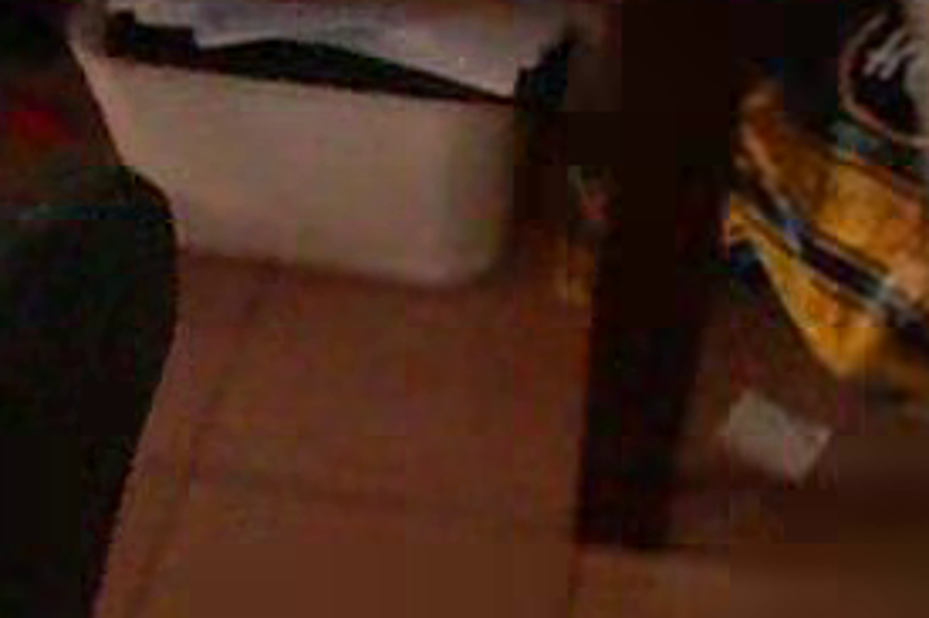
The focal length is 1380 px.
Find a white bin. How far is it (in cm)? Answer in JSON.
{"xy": [383, 184], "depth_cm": 92.8}
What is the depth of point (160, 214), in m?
0.100
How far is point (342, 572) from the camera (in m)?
0.832
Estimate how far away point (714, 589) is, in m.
0.831
